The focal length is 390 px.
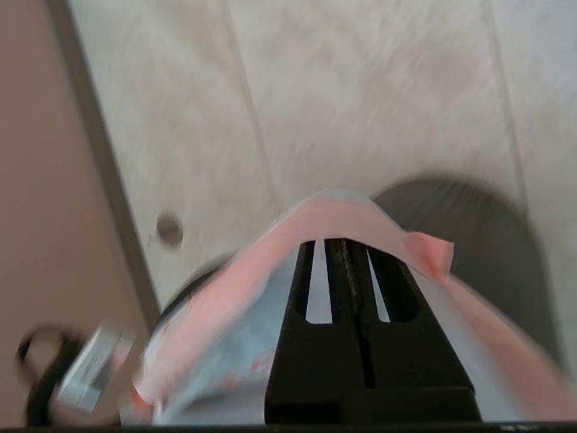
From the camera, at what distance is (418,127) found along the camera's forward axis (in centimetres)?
41.1

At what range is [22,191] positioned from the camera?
22.63 inches

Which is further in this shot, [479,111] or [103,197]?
[103,197]

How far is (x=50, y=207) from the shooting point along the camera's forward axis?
0.601m

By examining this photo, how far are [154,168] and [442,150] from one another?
0.457 metres

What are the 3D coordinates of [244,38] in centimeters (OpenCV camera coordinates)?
(-5.9, -24.3, 53.0)

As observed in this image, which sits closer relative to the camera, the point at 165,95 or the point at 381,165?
the point at 381,165

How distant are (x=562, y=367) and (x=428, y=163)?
26.4 cm

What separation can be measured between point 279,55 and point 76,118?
0.373 metres

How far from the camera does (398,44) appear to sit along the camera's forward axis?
40.4 cm

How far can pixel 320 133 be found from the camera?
0.479 metres

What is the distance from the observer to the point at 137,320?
26.89 inches

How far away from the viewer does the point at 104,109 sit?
68.8cm

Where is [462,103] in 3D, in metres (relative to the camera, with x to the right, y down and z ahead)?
(0.178, -0.116, 0.384)

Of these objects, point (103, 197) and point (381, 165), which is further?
point (103, 197)

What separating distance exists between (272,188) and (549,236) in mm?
335

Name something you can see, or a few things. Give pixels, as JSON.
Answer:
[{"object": "bin", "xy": [489, 252]}, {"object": "pink band", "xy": [345, 217]}]

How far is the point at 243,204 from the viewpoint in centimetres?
57.1
